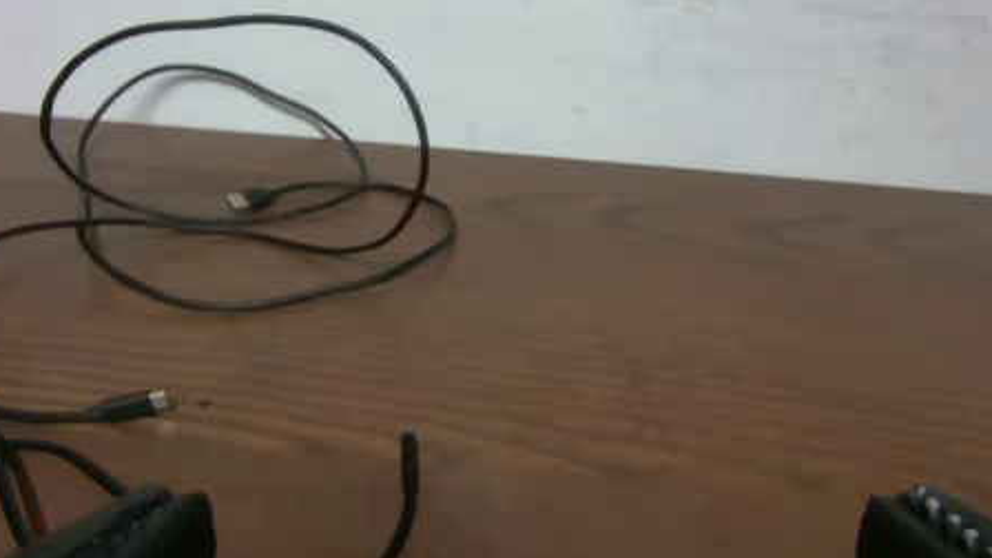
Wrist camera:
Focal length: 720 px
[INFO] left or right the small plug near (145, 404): Left.
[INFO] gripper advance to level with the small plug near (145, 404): 0.194 metres.
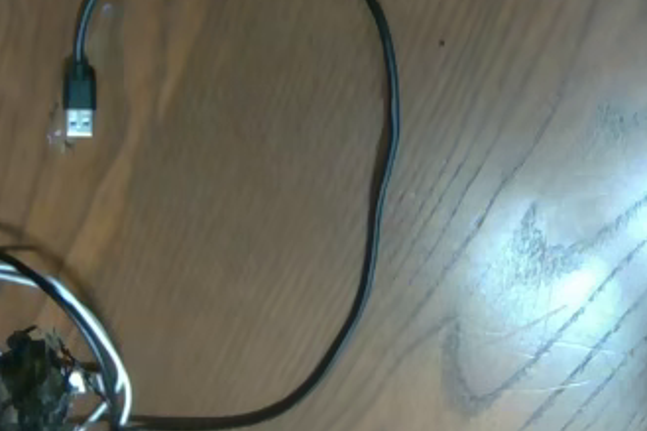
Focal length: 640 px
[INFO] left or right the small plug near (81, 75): Left.
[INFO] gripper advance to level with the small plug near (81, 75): 0.227 metres.
